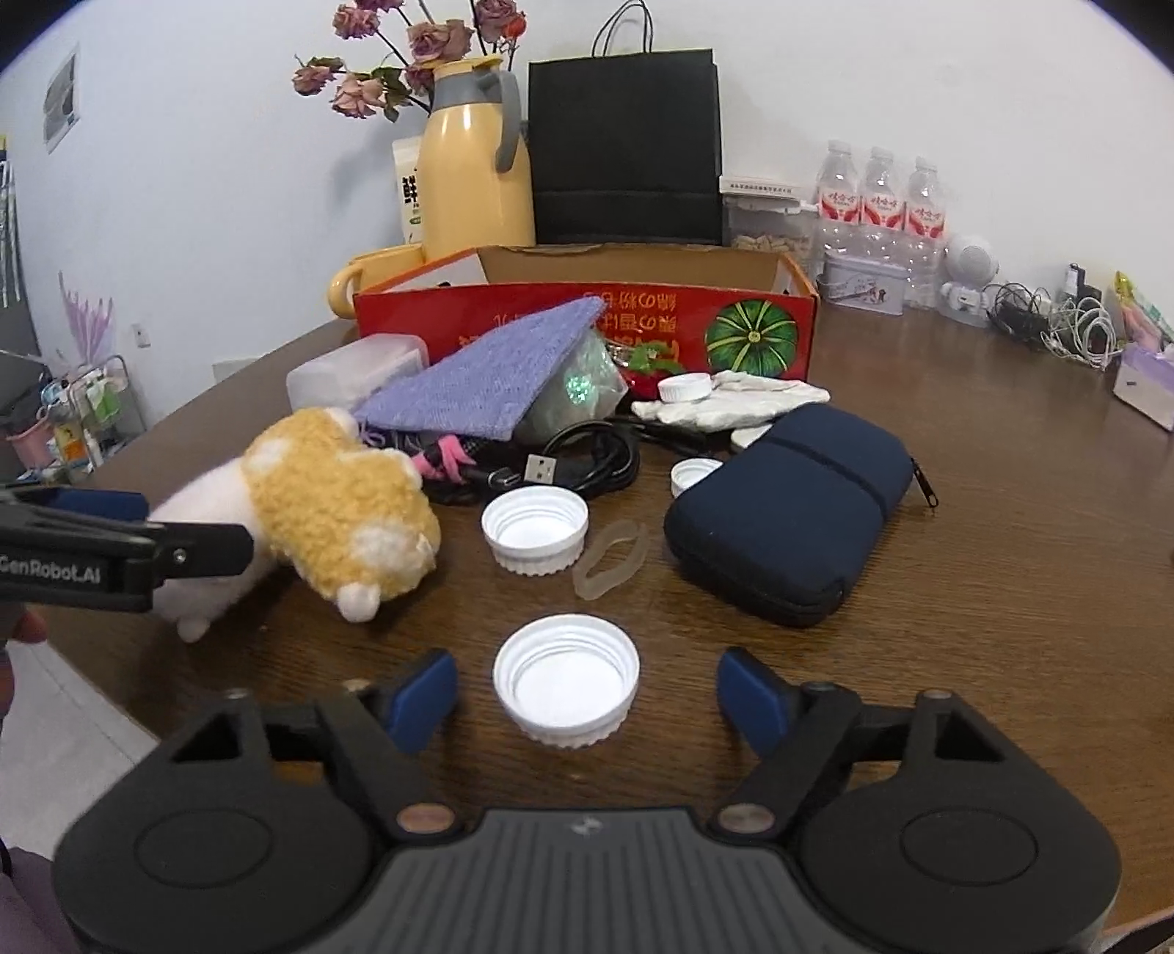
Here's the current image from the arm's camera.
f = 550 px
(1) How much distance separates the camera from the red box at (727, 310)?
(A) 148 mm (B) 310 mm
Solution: (B) 310 mm
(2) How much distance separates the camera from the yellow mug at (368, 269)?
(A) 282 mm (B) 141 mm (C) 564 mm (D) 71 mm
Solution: (C) 564 mm
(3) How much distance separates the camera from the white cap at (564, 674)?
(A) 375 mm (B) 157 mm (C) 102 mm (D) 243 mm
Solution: (B) 157 mm
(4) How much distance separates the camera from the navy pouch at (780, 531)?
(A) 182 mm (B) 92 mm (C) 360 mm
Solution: (A) 182 mm
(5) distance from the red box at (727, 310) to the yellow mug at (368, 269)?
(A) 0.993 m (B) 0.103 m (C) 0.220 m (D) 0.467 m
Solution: (D) 0.467 m
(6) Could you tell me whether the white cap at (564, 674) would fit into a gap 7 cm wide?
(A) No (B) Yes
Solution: (B) Yes
